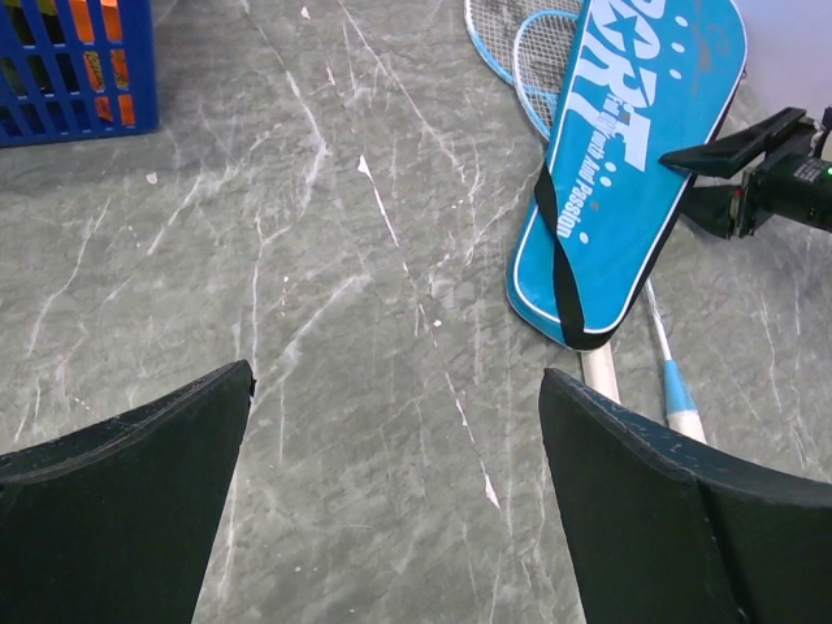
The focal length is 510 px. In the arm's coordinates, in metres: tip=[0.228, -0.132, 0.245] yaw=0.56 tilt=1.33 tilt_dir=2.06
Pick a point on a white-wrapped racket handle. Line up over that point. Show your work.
White-wrapped racket handle: at (599, 367)
Spot straight below the gripper: (307, 477)
Error right in the picture ~ 0.232 m
Error up in the picture ~ 0.098 m
Picture right, in the arm's axes = (cos(yaw), sin(yaw)) = (cos(0.56), sin(0.56)) = (0.847, 0.531)
Picture up, in the arm's axes = (-sin(yaw), cos(yaw)) = (-0.531, 0.847)
Move = error right * picture right + error up * picture up = 0.232 * (0.847, 0.531) + 0.098 * (-0.531, 0.847) = (0.144, 0.206) m
Target = tip + move = (0.228, -0.132) + (0.144, 0.206) = (0.372, 0.074) m
Length of the move = sqrt(0.144**2 + 0.206**2) = 0.251 m
Already lined up (within 0.02 m)? 0.251 >= 0.02, so no
